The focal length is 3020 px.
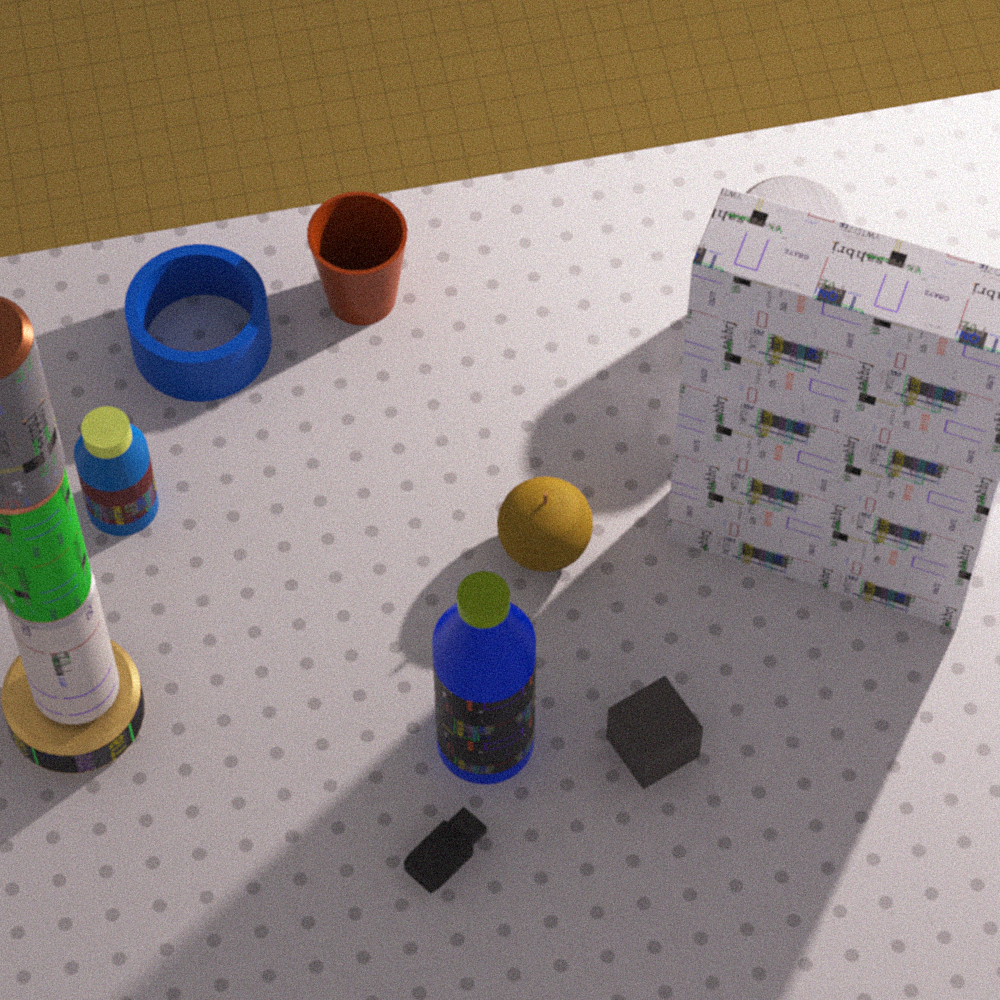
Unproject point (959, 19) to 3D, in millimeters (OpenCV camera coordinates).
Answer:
(498, -521, 3281)

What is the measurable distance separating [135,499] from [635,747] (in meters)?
0.356

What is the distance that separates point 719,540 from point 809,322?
0.273 meters

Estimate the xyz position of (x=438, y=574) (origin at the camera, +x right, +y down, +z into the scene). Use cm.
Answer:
(-3.9, 4.7, 192.7)

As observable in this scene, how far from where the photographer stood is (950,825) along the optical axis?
184.0 cm

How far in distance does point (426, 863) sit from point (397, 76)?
158.5 cm

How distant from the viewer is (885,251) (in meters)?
1.670

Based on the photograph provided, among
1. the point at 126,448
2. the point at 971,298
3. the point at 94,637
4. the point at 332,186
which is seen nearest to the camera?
the point at 971,298

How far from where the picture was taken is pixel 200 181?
3.176 m

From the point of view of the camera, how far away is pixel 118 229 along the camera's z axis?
3145 mm

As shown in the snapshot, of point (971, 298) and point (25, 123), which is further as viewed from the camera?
point (25, 123)

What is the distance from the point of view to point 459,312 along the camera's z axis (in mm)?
2026

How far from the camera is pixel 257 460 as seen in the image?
196.9cm

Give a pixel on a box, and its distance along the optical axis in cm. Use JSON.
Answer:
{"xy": [838, 407], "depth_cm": 173.8}

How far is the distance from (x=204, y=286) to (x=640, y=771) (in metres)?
0.458

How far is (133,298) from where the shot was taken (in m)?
1.974

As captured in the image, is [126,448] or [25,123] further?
[25,123]

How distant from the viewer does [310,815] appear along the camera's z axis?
6.051ft
